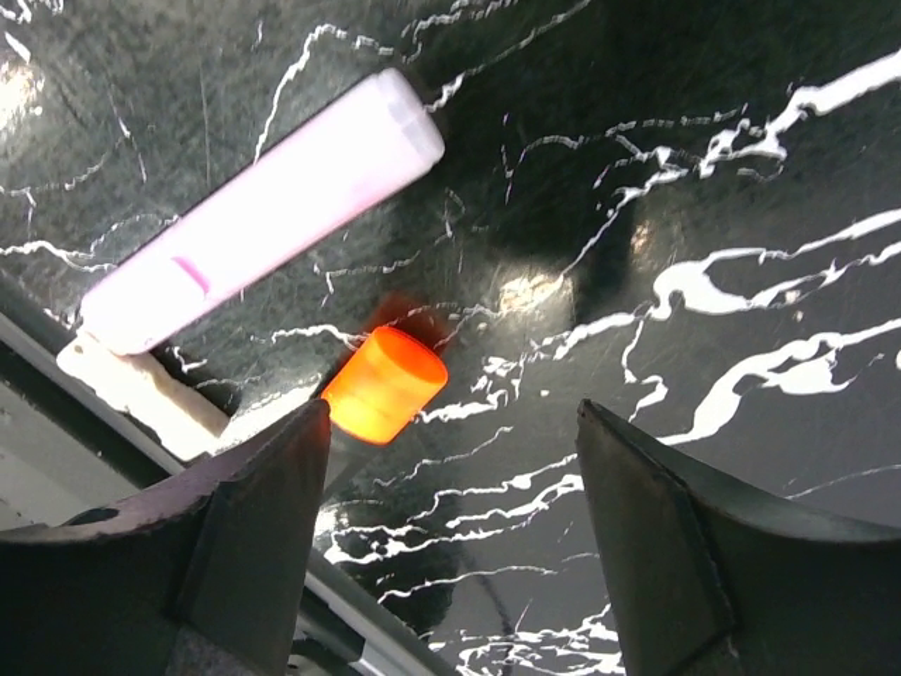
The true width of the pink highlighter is 2cm.
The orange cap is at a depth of 16cm.
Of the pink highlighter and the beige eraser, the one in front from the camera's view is the pink highlighter.
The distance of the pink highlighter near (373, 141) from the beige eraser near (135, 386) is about 12cm.
